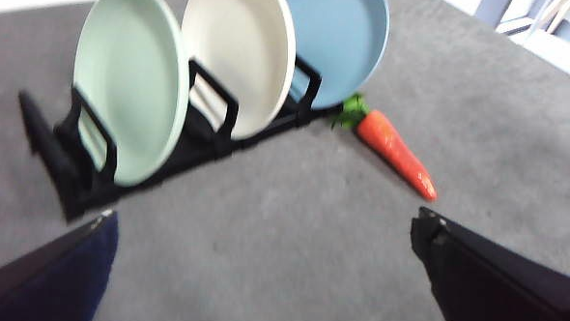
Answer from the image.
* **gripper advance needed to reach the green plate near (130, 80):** 14.1 inches
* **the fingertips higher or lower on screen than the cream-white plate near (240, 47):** Lower
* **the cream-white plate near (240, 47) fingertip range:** 16.9 inches
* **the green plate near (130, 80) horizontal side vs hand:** Left
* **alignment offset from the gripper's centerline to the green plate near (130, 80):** 5.9 inches left; 1.6 inches down
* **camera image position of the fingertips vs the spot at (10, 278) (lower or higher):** Higher
